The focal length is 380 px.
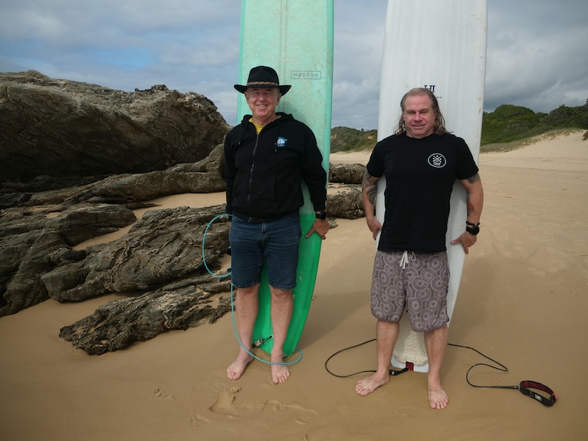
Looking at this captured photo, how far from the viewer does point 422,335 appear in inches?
103

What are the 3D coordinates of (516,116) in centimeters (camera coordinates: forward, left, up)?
(3244, -1946, 912)

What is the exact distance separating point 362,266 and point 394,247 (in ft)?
7.99

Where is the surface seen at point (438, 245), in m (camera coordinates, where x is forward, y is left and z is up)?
(2.20, -0.85, -0.15)

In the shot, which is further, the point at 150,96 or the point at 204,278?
the point at 150,96

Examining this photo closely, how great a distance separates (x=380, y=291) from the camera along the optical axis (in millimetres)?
2345

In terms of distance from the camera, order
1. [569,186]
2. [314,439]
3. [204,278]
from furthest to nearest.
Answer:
[569,186] > [204,278] > [314,439]

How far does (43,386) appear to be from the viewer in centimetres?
267

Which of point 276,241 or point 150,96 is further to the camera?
point 150,96

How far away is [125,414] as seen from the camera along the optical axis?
232 centimetres

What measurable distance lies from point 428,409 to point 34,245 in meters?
4.43

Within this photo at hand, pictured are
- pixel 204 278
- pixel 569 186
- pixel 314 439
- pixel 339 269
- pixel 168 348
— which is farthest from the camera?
pixel 569 186

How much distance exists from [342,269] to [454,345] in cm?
186

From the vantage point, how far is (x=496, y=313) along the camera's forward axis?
338 centimetres

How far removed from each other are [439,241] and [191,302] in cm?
230

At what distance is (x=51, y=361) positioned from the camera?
3.06 meters

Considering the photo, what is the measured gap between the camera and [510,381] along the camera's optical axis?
7.96ft

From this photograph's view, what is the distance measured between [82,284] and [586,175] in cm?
1327

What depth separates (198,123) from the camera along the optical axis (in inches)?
292

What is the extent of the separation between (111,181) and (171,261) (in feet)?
8.90

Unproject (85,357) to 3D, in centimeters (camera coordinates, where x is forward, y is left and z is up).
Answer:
(309, 166, -110)

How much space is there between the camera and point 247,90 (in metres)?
2.50
